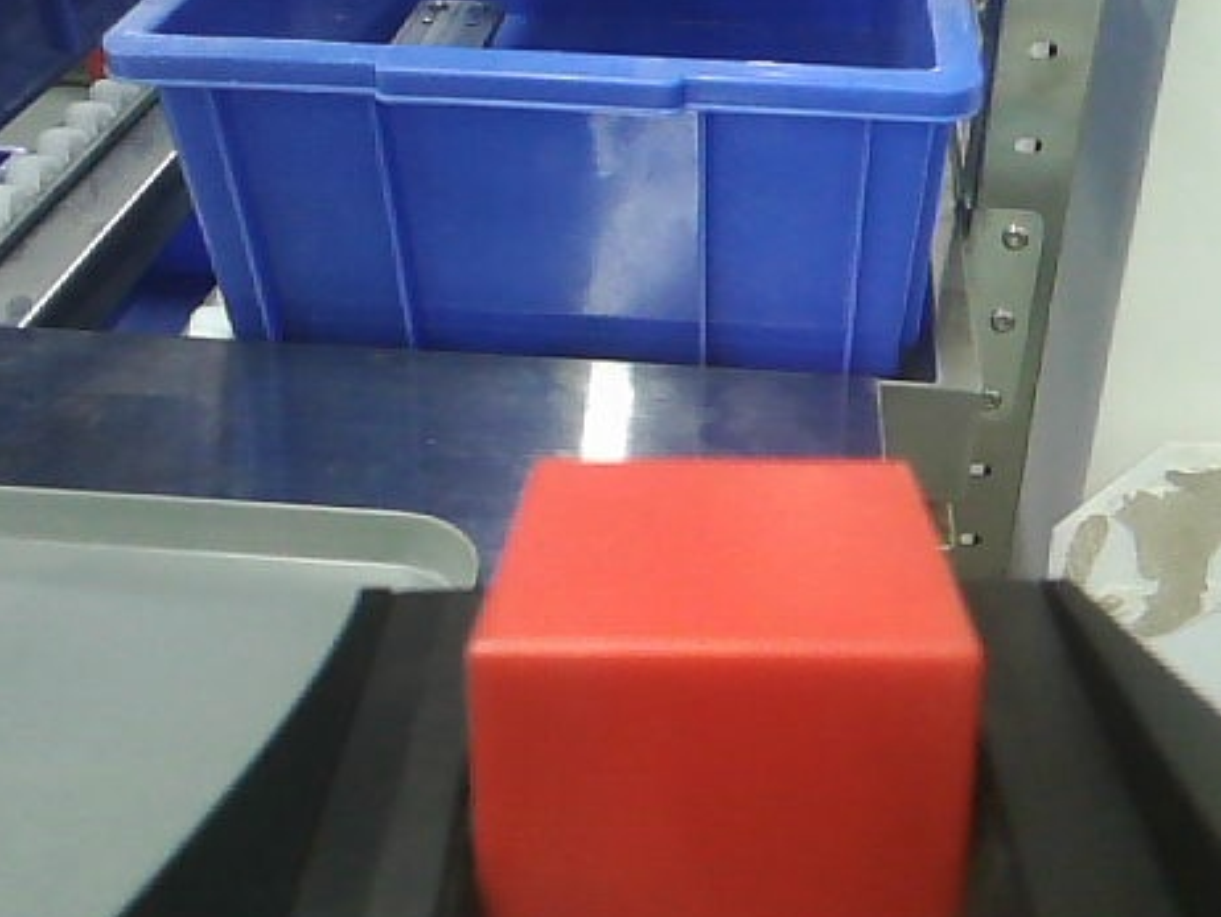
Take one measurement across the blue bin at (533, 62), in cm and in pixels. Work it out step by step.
True size ≈ 34.2 cm
Edge pixels: (109, 41), (978, 86)
Size in pixels = sqrt((978 - 109)^2 + (86 - 41)^2) = 870 px
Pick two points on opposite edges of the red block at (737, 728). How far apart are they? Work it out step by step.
True size ≈ 3.1 cm
Edge pixels: (471, 728), (973, 728)
Size in pixels = 973 - 471 = 502 px
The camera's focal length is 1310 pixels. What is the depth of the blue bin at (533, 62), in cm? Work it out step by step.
Distance from the camera = focal length * true size / size in pixels = 1310 * 34.2 / 870 = 51.5 cm
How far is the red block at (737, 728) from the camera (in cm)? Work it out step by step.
Distance from the camera = focal length * true size / size in pixels = 1310 * 3.1 / 502 = 8.1 cm
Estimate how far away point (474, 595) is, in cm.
10.4
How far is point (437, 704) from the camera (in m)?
0.093
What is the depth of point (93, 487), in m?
0.486
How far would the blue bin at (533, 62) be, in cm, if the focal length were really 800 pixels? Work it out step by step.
Distance from the camera = focal length * true size / size in pixels = 800 * 34.2 / 870 = 31.4 cm
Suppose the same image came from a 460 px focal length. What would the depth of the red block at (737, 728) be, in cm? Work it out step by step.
Distance from the camera = focal length * true size / size in pixels = 460 * 3.1 / 502 = 2.8 cm
